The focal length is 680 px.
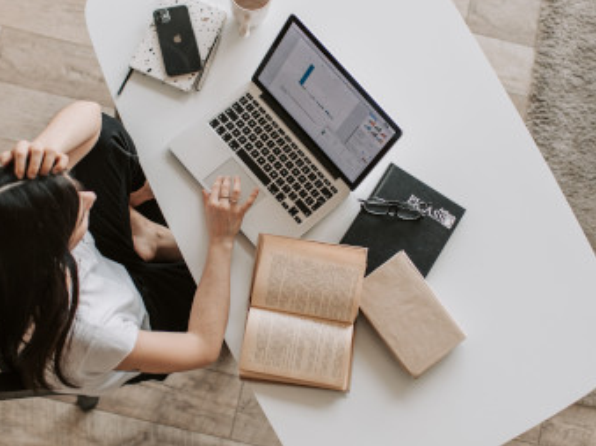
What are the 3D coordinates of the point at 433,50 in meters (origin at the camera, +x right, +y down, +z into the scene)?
(0.26, -0.34, 1.32)

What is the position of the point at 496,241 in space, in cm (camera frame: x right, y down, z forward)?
(37, 3, 125)

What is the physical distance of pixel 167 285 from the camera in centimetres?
142

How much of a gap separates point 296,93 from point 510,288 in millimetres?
528

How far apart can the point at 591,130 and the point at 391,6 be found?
3.34 ft

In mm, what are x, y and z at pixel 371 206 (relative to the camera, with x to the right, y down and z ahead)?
(136, -31, 1246)

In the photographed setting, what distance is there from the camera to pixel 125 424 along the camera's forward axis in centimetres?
183

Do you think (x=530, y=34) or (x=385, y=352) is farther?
(x=530, y=34)

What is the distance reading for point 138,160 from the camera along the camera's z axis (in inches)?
55.6

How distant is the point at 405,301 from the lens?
118 cm

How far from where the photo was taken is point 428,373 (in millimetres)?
1194

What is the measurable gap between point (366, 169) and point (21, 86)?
129cm

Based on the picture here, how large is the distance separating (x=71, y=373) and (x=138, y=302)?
0.21 meters

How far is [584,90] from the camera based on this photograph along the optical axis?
81.8 inches

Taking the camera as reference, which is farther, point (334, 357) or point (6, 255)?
point (334, 357)

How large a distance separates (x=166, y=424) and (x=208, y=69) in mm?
999

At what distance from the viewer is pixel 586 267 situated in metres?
1.24

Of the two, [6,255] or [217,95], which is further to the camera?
[217,95]

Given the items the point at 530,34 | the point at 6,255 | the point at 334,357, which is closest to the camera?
the point at 6,255

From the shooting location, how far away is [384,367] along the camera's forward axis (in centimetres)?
119

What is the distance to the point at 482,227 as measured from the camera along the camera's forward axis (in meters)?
1.25

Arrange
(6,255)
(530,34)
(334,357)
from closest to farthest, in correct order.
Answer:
(6,255)
(334,357)
(530,34)

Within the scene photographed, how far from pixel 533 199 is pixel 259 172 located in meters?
0.52
